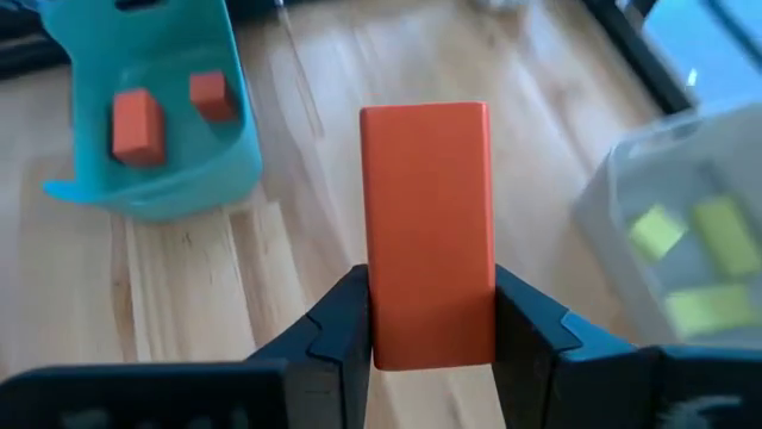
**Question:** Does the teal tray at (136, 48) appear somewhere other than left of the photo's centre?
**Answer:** No.

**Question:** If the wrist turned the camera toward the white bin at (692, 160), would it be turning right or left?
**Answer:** Right.

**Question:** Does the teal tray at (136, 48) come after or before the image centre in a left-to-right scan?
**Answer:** Before.

